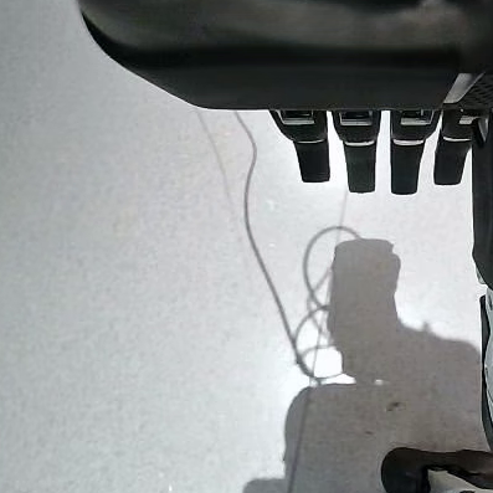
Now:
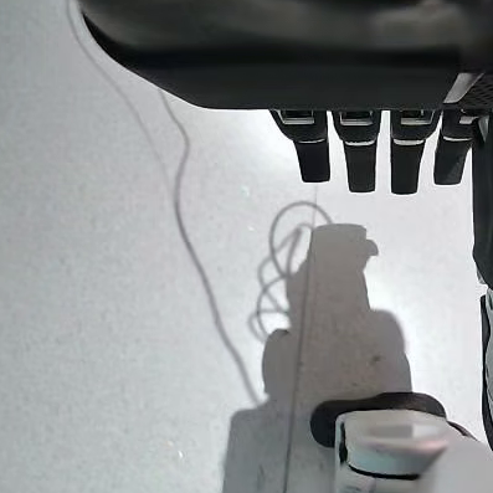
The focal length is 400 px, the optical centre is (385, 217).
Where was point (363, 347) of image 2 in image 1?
[380, 388]
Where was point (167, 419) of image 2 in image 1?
[159, 446]
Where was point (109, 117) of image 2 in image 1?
[146, 121]
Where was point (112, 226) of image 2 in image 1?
[133, 231]
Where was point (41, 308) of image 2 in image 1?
[52, 310]
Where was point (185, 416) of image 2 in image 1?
[179, 446]
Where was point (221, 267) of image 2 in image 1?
[237, 283]
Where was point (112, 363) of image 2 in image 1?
[112, 376]
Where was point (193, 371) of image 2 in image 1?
[193, 396]
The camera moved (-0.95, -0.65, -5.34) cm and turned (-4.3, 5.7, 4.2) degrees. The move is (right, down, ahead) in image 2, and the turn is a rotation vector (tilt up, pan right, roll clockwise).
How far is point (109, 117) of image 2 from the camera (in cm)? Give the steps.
Match in image 1: (146, 121)
Lens distortion: small
Corrected for the turn = (146, 121) rotated by (4.3, -5.7, -4.2) degrees = (74, 102)
Shift in x = 74 - 109 = -35 px
Pixels from centre = 74 - 385 = -311 px
Depth = (focal length · move right - pixels from centre · move ahead) / shift = (400 · (-0.95) - (-311) · (-5.34)) / (-35) = (-380 - 1660.74) / (-35) = -2040.74 / (-35) = 58.3 cm
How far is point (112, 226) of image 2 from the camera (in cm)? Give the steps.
Match in image 1: (133, 231)
Lens distortion: small
Corrected for the turn = (133, 231) rotated by (4.3, -5.7, -4.2) degrees = (75, 222)
Shift in x = 75 - 112 = -37 px
Pixels from centre = 75 - 385 = -310 px
Depth = (focal length · move right - pixels from centre · move ahead) / shift = (400 · (-0.95) - (-310) · (-5.34)) / (-37) = (-380 - 1655.4) / (-37) = -2035.4 / (-37) = 55.0 cm
